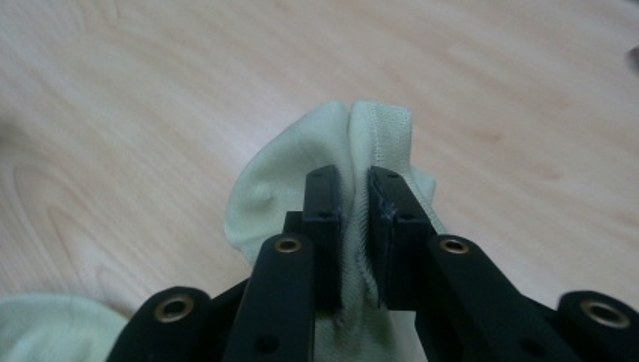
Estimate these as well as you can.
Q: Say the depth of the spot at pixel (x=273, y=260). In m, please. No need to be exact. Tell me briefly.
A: Roughly 0.07 m.
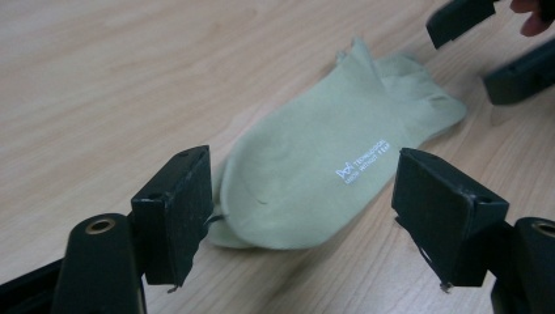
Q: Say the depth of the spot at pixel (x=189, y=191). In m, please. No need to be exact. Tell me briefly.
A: Roughly 0.08 m.
